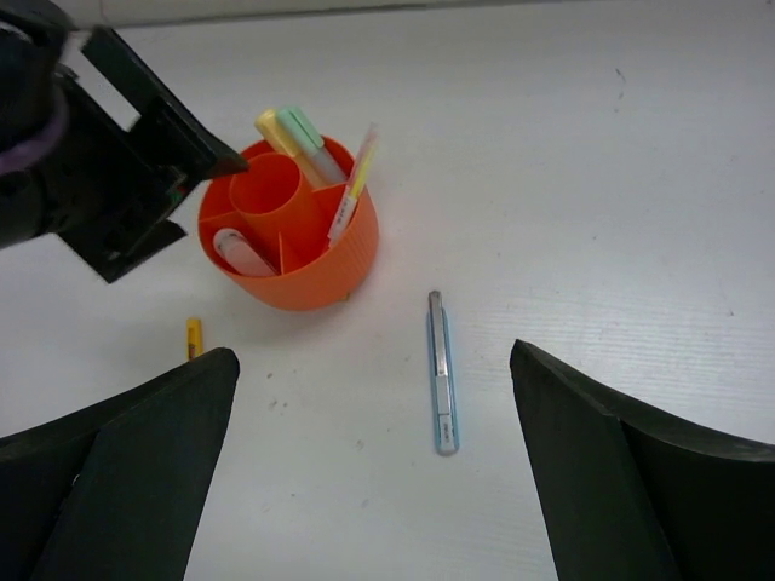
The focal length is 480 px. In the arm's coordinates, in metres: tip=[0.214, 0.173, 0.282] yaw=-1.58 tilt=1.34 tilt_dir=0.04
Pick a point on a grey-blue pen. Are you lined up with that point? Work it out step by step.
Grey-blue pen: pixel (442, 386)
Spot straight below the gripper: (451, 463)
Offset right in the image ≈ -0.004 m
Offset up in the image ≈ 0.061 m
Image right, in the arm's axes = (cos(yaw), sin(yaw)) = (cos(-1.58), sin(-1.58)) = (-0.009, -1.000)
Image up, in the arm's axes = (-sin(yaw), cos(yaw)) = (1.000, -0.009)
Move = offset right · image right + offset up · image up = -0.004 · (-0.009, -1.000) + 0.061 · (1.000, -0.009) = (0.061, 0.003) m
Goal = tip + move = (0.214, 0.173) + (0.061, 0.003) = (0.275, 0.176) m
Length of the move = √(0.061² + 0.003²) = 0.061 m
Lined up (within 0.02 m)? 0.061 ≥ 0.02, so no
